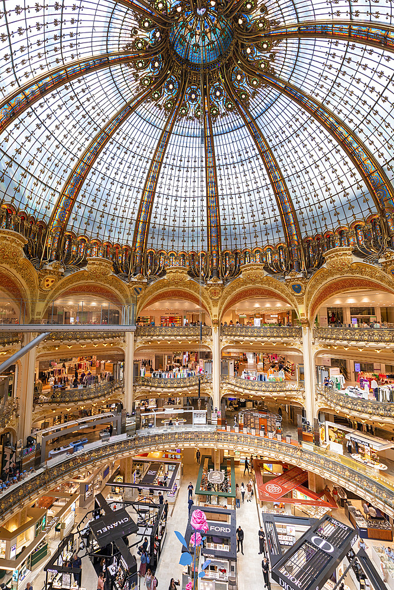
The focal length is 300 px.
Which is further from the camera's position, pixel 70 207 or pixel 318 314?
pixel 318 314

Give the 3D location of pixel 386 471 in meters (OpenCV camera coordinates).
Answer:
(14.02, 13.08, 22.31)

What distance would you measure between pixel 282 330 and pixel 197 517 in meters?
19.9

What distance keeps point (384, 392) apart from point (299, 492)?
38.1ft

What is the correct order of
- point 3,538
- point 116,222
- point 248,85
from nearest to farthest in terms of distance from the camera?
point 3,538 → point 248,85 → point 116,222

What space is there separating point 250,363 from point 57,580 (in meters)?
23.4

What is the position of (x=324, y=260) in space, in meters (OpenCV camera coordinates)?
(11.74, -3.18, 27.67)

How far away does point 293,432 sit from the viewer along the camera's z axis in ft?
98.0

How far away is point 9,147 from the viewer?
68.4 ft

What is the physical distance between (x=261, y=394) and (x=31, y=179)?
2771 cm

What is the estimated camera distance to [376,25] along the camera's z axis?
17.0 m

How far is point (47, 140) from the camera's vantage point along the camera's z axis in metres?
22.7

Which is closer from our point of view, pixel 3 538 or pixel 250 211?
pixel 3 538

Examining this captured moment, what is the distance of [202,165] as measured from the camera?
29.9 metres

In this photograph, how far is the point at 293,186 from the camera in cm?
2830

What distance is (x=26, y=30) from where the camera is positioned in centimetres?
1675

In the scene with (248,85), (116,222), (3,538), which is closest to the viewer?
(3,538)

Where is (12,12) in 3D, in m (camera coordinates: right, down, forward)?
(-9.58, -14.65, 15.59)

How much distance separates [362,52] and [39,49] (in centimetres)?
1987

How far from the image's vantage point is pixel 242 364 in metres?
37.2

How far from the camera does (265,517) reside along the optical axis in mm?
21031

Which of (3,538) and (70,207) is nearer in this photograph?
(3,538)

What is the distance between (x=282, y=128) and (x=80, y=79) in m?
16.1
